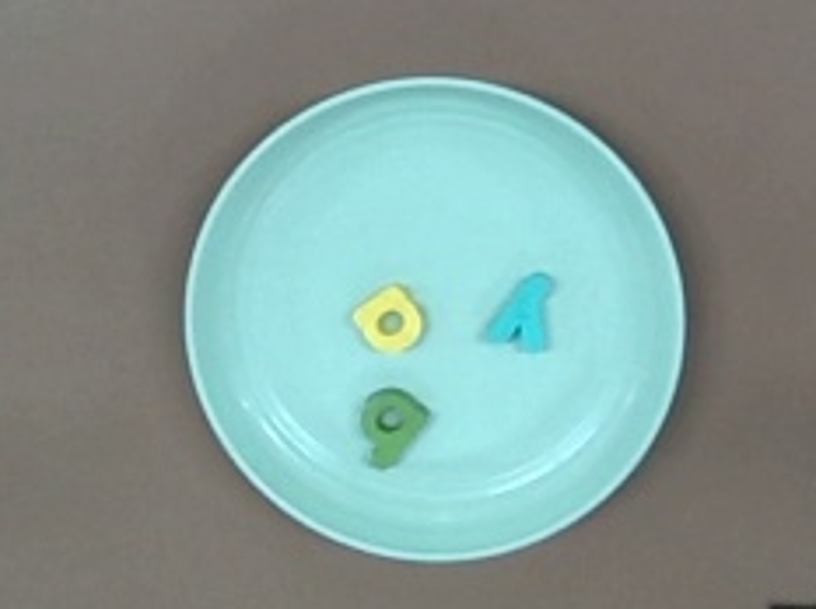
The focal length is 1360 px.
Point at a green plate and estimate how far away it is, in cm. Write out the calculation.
Pixel: (439, 187)
Edge pixels: (187, 318), (684, 318)
Size in the image = 684 - 187 = 497 px
Actual size ≈ 19.9 cm
Depth = focal length · actual size / size in the image = 1360 · 19.9 / 497 = 54.5 cm
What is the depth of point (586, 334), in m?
0.555
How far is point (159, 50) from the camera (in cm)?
55.1
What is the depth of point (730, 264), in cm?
55.4
